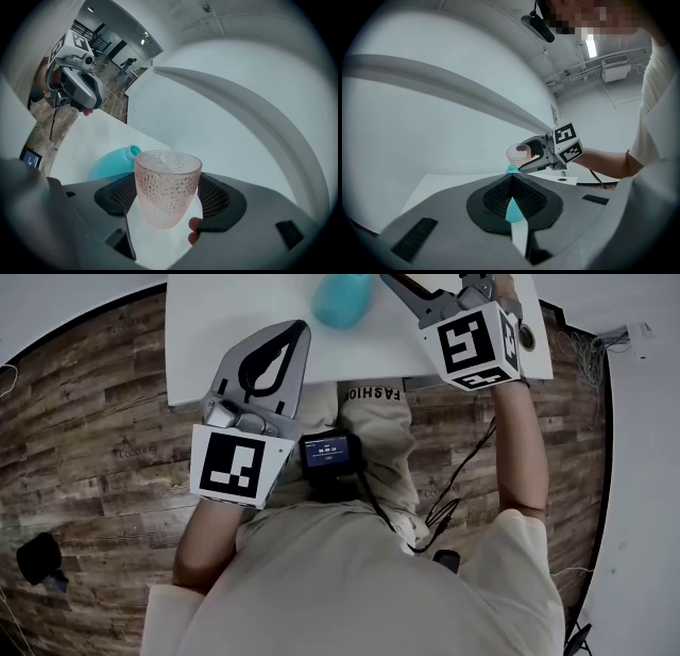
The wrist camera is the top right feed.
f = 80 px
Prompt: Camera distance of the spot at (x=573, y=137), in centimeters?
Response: Roughly 14.9 cm.

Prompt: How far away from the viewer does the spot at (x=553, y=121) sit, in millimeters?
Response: Roughly 1853 mm.

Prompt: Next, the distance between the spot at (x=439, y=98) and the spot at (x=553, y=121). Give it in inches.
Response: Roughly 84.9 in.

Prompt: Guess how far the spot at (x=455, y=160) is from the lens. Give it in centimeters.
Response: Roughly 52.8 cm.

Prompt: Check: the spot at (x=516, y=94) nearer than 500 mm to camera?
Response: No.

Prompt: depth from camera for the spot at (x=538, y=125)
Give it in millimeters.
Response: Roughly 1465 mm.

